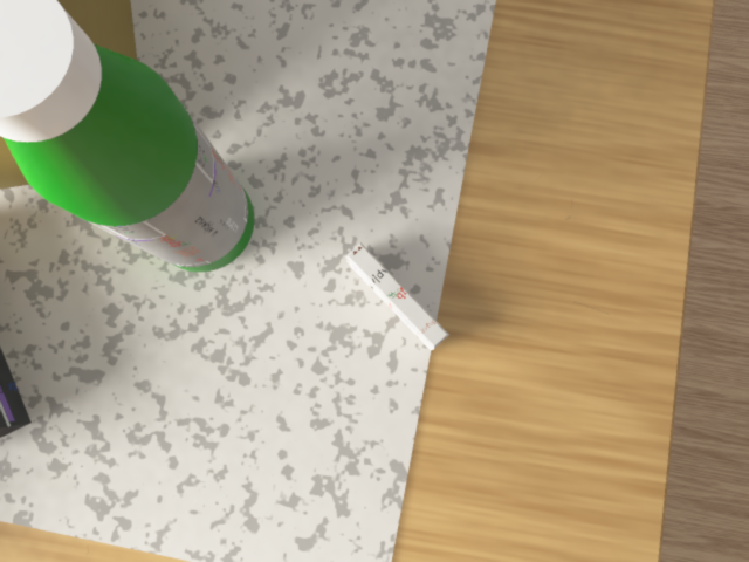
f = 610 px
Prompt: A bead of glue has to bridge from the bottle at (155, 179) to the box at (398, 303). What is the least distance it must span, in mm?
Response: 44

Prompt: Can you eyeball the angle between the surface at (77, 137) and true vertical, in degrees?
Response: 19

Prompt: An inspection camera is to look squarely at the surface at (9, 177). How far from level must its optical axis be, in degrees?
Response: 0

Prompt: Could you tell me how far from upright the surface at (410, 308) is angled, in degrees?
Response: 90

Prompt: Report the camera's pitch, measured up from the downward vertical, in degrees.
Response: 8

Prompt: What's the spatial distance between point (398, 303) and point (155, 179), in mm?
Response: 113

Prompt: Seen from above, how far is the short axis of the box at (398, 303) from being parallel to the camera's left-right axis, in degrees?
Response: 43

